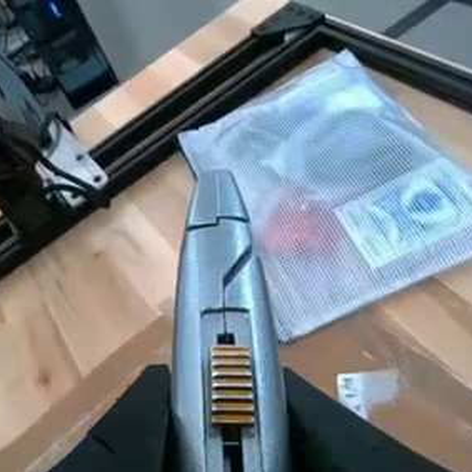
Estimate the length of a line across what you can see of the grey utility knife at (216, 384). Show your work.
Real span ≈ 1.7 cm
Edges: (174, 384), (282, 384)
Span in pixels = 282 - 174 = 108 px
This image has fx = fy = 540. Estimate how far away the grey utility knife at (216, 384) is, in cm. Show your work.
Distance from the camera = focal length * real span / span in pixels = 540 * 1.7 / 108 = 8.5 cm
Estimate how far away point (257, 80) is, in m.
0.588
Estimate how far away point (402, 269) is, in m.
0.399
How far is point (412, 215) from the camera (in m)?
0.412
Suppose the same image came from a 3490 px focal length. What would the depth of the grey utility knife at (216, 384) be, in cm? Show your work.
Distance from the camera = focal length * real span / span in pixels = 3490 * 1.7 / 108 = 54.9 cm
